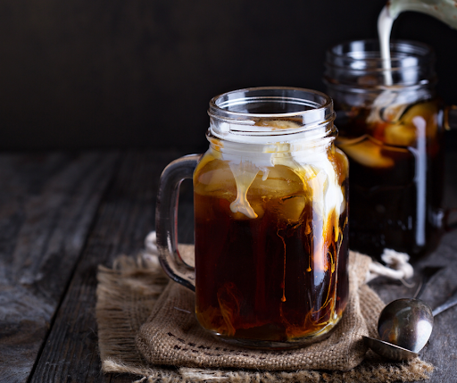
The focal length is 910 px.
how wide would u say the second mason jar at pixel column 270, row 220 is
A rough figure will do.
9 centimetres.
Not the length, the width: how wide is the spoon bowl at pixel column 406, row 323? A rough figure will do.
3 centimetres.
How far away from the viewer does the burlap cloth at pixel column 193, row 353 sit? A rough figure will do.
46 centimetres.
